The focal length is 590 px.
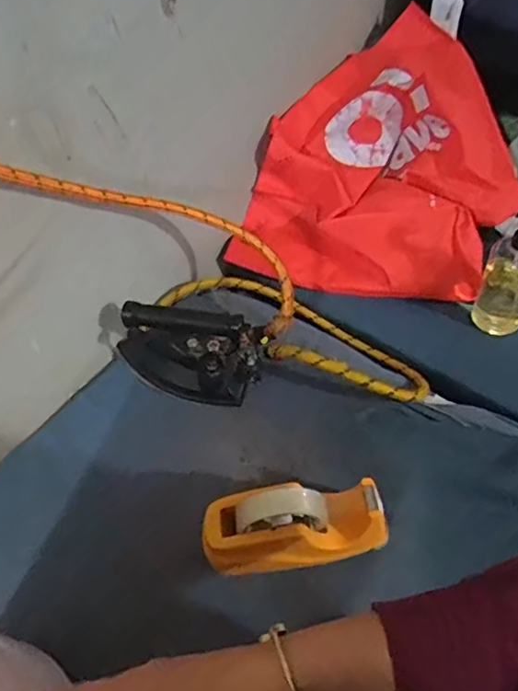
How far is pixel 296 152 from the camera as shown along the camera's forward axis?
90.9cm

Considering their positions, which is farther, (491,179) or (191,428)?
(491,179)

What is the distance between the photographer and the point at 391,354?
34.10 inches

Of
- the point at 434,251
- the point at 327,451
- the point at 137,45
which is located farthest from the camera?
the point at 434,251

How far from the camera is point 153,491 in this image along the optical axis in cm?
74.9

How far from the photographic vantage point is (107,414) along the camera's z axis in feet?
2.560

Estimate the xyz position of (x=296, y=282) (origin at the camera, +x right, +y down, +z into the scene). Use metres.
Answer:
(0.064, -0.105, 0.985)

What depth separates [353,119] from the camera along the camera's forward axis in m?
0.939

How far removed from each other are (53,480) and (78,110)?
1.471ft

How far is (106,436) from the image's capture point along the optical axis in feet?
2.519

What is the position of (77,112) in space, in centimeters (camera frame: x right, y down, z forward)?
(-19.1, -24.5, 62.4)

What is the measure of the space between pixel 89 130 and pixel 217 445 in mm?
405

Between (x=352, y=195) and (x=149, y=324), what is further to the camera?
(x=352, y=195)

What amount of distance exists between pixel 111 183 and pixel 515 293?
574 mm

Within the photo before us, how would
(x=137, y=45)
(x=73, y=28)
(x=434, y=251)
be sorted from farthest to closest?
(x=434, y=251)
(x=137, y=45)
(x=73, y=28)

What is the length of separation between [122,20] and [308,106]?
378 mm

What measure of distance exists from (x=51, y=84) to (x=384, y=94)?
51.4 centimetres

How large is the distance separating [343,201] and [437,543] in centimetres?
53.0

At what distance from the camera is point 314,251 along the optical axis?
95.0 cm

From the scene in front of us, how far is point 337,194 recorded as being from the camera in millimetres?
929

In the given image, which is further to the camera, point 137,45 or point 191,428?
point 191,428

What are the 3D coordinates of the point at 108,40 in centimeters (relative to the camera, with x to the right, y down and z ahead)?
(-15.6, -31.5, 61.3)

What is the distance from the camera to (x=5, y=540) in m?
0.724
